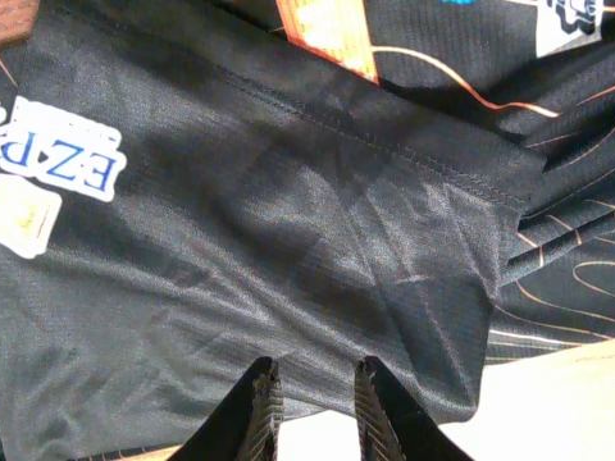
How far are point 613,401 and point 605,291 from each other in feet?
0.26

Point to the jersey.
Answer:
(288, 219)

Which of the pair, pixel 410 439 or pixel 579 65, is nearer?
pixel 410 439

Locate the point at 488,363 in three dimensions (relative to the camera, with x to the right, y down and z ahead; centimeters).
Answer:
(8.9, 6.5, 20.1)

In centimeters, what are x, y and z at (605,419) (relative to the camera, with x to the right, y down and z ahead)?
(16.4, 10.4, 22.2)

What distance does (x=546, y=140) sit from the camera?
5.81 inches

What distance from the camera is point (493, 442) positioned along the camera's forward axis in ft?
0.75

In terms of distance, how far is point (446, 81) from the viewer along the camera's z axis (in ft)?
0.46

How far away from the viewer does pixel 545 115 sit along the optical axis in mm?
141

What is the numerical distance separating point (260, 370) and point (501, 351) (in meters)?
0.15

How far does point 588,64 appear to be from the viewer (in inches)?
5.18

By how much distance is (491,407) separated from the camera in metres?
0.22

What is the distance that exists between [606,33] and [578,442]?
0.22m

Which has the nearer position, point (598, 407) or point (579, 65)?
point (579, 65)

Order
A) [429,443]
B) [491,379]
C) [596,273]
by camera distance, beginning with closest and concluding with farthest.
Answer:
[429,443] < [596,273] < [491,379]

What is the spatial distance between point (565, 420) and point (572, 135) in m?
0.16

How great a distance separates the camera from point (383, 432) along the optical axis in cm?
6.5

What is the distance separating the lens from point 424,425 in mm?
62
